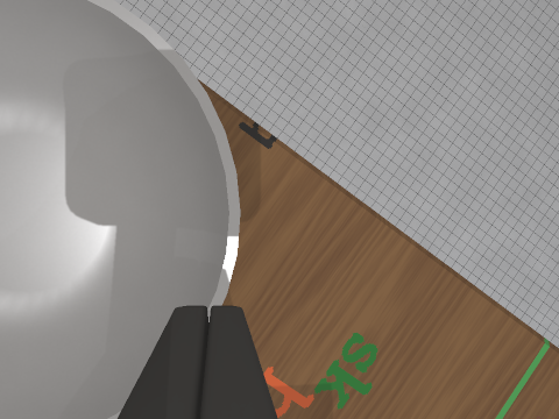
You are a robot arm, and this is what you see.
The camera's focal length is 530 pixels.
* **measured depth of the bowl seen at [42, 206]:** 16 cm
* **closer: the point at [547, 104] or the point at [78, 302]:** The point at [78, 302]
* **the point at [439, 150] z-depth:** 92 cm
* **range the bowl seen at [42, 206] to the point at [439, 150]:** 84 cm
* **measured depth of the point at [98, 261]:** 17 cm
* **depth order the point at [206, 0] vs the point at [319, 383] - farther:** The point at [206, 0]
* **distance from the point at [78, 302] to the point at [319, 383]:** 9 cm
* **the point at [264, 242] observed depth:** 18 cm
